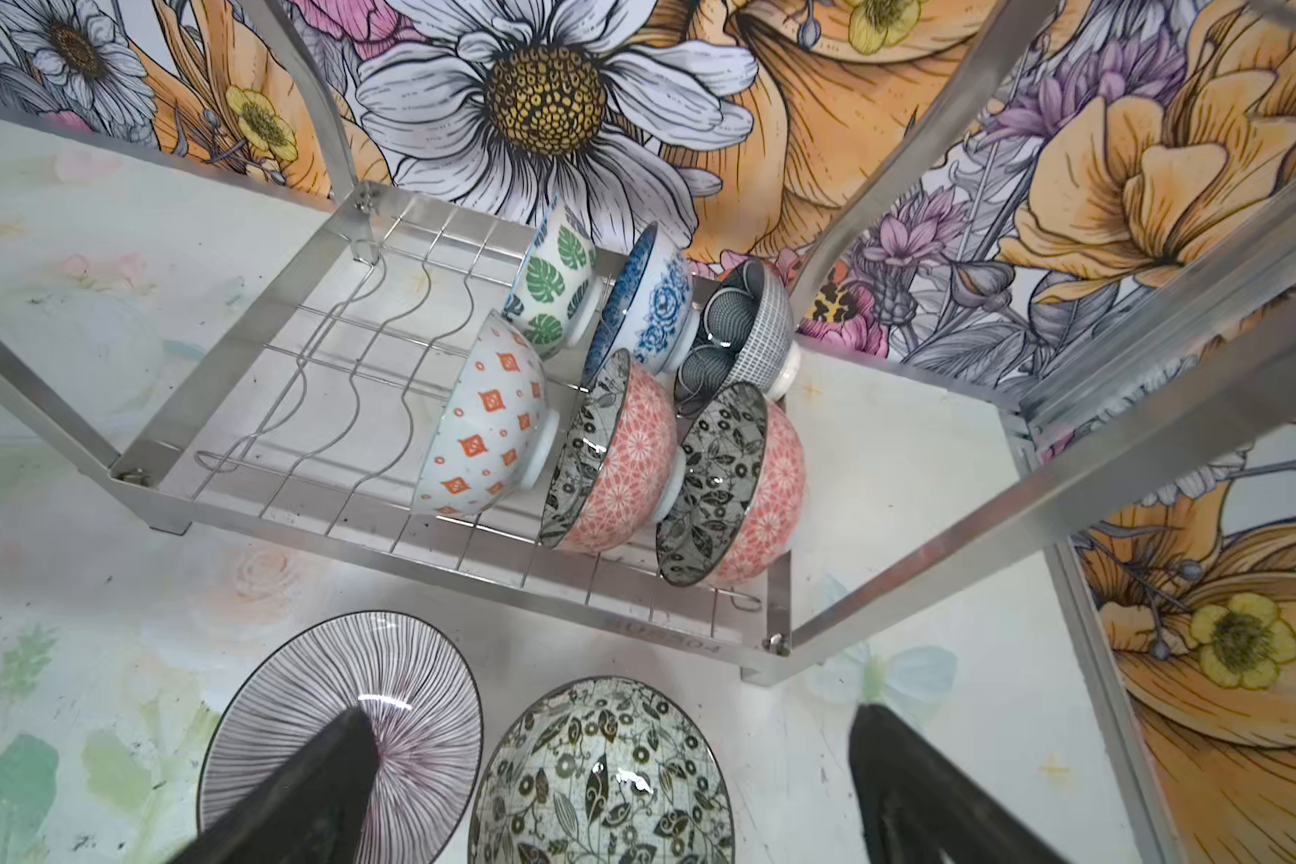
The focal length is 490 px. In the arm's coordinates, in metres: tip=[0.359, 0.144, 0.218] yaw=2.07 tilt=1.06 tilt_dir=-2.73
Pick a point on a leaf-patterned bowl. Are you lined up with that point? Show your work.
Leaf-patterned bowl: pixel (600, 784)
Going straight down, the gripper lands at: (552, 776)
Error right in the picture ≈ 0.026 m
Error up in the picture ≈ -0.003 m
Picture right, in the arm's axes = (cos(yaw), sin(yaw)) = (cos(2.07), sin(2.07)) = (-0.479, 0.878)
Picture up, in the arm's axes = (-sin(yaw), cos(yaw)) = (-0.878, -0.479)
Move = error right · picture right + error up · picture up = 0.026 · (-0.479, 0.878) + (-0.003) · (-0.878, -0.479) = (-0.010, 0.024) m
New position = tip + move = (0.359, 0.144) + (-0.010, 0.024) = (0.349, 0.168) m
Length of the move = √((-0.010)² + 0.024²) = 0.026 m
Lined up (within 0.02 m)? 0.026 ≥ 0.02, so no
